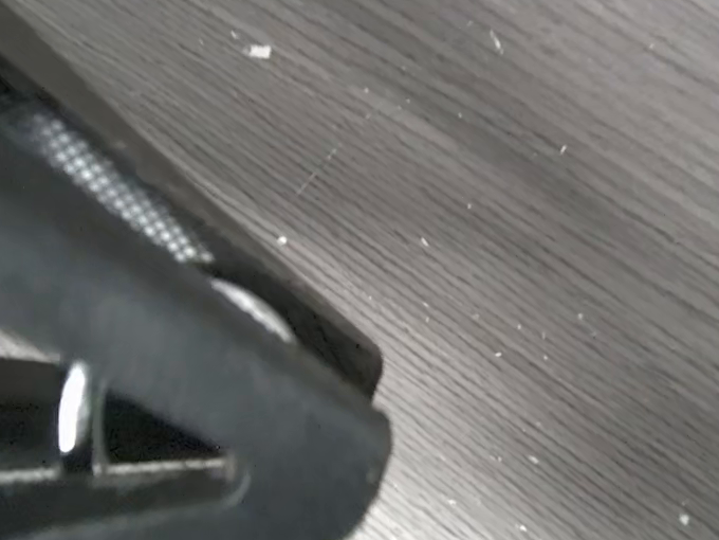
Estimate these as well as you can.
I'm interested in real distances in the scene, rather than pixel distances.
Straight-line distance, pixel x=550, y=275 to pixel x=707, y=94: 54 mm.
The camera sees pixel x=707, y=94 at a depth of 166 mm.
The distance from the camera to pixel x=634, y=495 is 158 mm.
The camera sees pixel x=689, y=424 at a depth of 158 mm.
